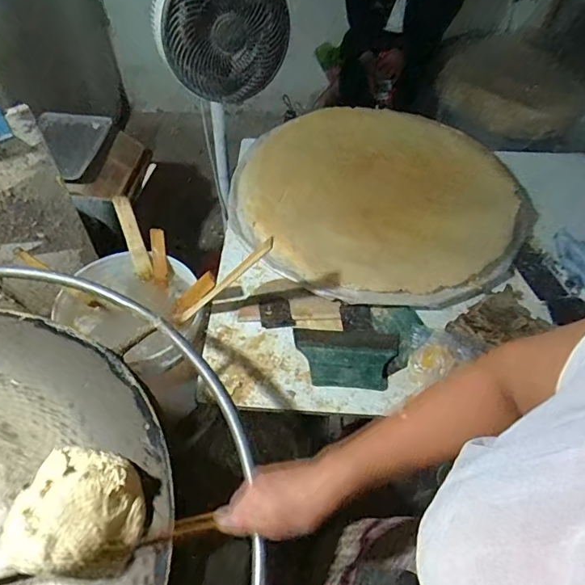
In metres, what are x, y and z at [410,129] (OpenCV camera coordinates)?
(0.309, -0.427, 1.217)

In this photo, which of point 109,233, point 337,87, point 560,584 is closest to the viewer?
point 560,584

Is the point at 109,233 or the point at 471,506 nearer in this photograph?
the point at 471,506

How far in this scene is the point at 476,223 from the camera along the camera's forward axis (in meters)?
1.035

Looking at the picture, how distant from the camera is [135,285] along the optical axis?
99.4cm

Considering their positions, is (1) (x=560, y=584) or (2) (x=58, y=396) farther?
(2) (x=58, y=396)

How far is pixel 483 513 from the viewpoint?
27.6cm

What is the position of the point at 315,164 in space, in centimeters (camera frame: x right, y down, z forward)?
(5.7, -31.4, 113.5)

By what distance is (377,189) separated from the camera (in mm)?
1065

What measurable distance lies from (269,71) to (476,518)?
3.578 feet

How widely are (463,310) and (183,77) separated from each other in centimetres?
80.4

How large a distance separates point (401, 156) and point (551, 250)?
1.334 feet

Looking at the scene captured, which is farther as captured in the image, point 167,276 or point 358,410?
point 167,276

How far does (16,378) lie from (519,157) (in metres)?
1.235

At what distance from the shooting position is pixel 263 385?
32.41 inches

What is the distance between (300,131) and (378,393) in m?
0.733

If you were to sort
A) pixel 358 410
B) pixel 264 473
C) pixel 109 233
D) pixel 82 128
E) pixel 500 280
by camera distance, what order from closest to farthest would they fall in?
pixel 264 473
pixel 358 410
pixel 500 280
pixel 109 233
pixel 82 128

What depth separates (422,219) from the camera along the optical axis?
40.09 inches

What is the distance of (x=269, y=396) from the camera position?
0.811 metres

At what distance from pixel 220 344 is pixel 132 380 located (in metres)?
0.275

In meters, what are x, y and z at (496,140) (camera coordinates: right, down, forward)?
(0.860, -0.641, 1.957)

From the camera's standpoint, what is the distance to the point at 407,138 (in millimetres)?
1180

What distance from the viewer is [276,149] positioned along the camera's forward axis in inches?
46.23
